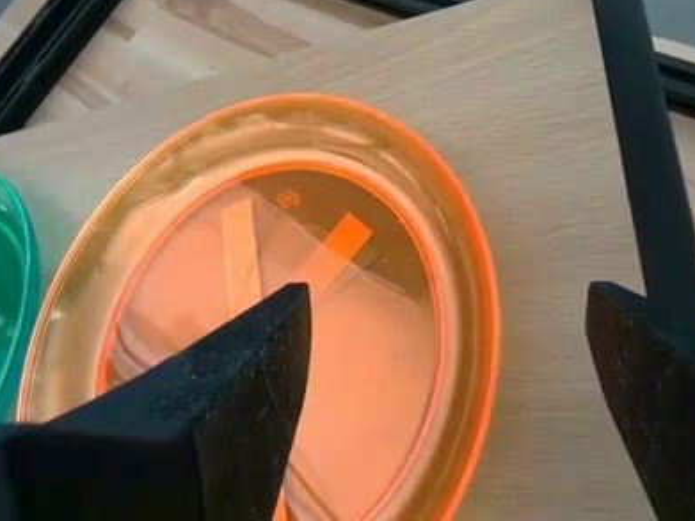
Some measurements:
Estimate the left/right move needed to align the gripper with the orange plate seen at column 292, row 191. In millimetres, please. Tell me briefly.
For the orange plate: 48mm to the left.
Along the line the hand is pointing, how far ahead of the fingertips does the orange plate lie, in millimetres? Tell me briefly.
89mm from the fingertips.
